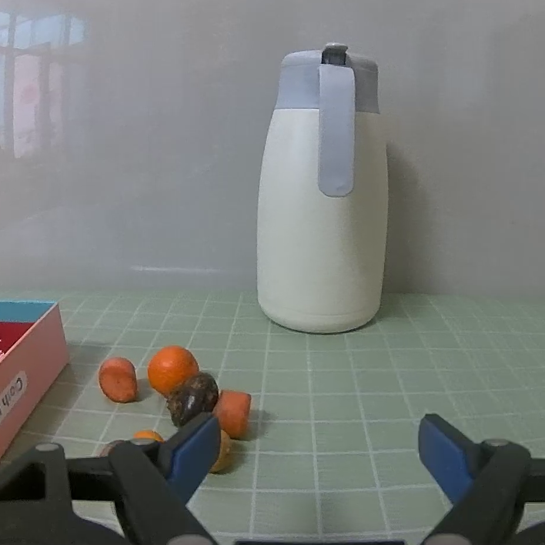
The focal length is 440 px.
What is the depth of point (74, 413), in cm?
28.7
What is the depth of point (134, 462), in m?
0.082
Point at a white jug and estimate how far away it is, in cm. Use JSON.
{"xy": [323, 182], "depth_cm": 31.6}
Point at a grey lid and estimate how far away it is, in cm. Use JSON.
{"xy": [300, 68], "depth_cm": 33.5}
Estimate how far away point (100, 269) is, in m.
0.525
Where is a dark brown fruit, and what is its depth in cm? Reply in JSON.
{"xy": [199, 394], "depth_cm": 26.9}
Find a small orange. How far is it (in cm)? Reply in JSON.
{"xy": [172, 365], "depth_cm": 30.2}
